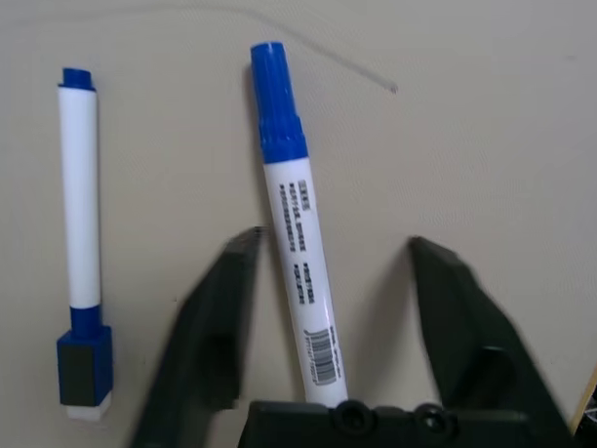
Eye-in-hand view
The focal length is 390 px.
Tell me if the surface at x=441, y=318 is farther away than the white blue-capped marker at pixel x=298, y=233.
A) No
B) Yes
A)
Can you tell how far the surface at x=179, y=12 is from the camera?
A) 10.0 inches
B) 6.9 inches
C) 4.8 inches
C)
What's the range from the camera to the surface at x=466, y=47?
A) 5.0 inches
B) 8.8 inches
A)
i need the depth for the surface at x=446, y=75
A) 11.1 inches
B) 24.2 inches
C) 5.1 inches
C)
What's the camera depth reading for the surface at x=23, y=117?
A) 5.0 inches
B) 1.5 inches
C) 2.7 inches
A)
